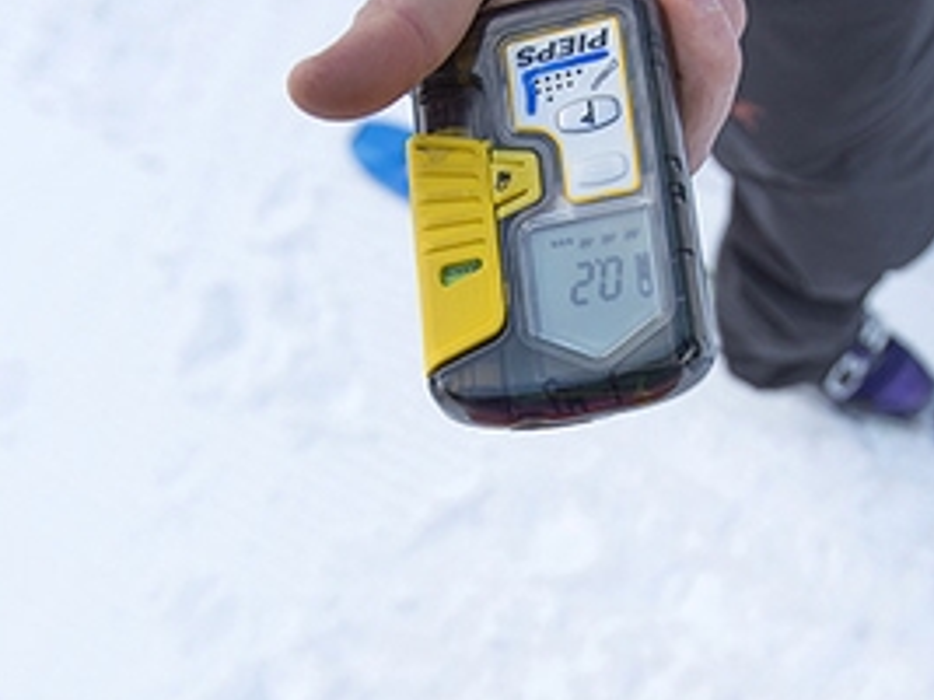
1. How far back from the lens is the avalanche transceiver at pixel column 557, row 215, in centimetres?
35.8
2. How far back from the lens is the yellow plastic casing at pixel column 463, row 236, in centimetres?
36.1
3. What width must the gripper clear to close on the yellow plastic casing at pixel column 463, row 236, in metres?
0.023
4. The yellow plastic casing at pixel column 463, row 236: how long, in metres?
0.060
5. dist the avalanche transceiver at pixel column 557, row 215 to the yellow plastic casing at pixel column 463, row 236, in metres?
0.026
